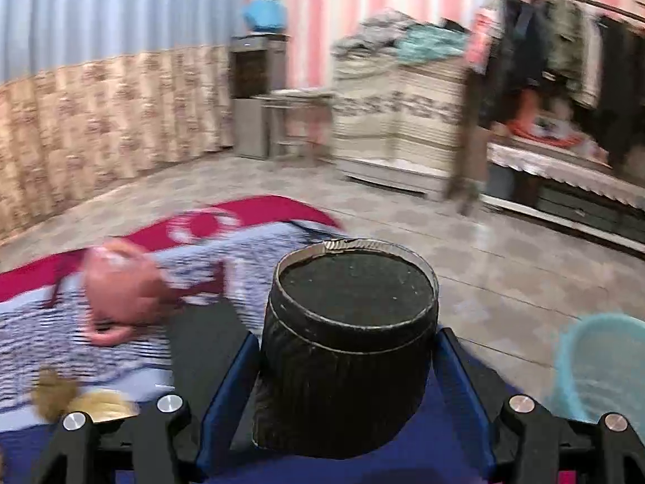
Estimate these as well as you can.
What's the black cylindrical container's width?
Answer: 0.053 m
So how far away from us is the black cylindrical container in this picture?
Answer: 0.089 m
Need to know the nearer one: the small cream bowl or the pink mug.
Answer: The small cream bowl
